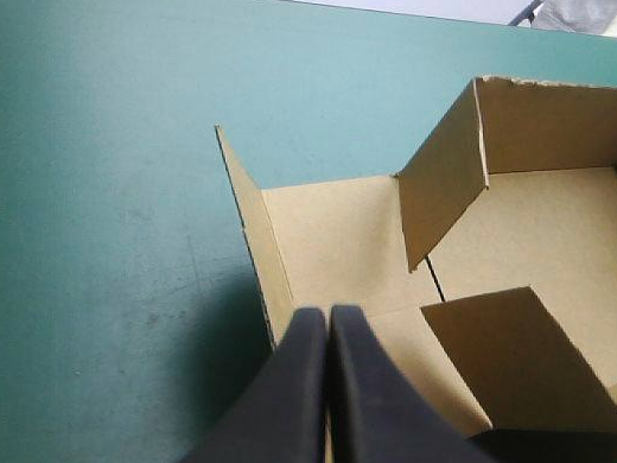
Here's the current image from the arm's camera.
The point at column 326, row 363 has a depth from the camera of 103 mm.
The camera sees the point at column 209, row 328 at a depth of 389 mm.
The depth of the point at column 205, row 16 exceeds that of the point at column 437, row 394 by 244 mm.
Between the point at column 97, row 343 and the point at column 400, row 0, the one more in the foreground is the point at column 97, row 343.
